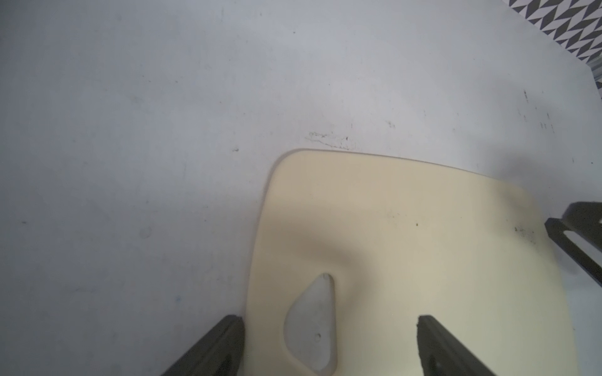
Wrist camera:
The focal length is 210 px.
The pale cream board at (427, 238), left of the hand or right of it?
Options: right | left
right
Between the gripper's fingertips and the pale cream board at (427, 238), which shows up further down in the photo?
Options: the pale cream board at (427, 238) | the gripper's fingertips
the gripper's fingertips
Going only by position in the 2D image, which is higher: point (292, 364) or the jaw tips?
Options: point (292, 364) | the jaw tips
the jaw tips
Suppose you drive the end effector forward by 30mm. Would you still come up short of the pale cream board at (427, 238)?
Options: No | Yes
Yes
